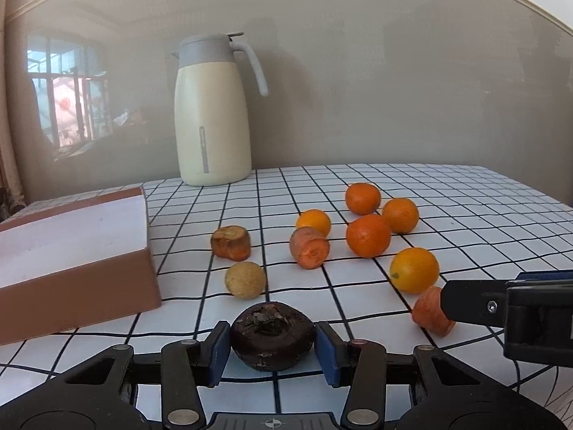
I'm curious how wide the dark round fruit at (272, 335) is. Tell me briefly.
Looks like 3.5 centimetres.
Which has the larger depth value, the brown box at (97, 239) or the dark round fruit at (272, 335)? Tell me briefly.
That would be the brown box.
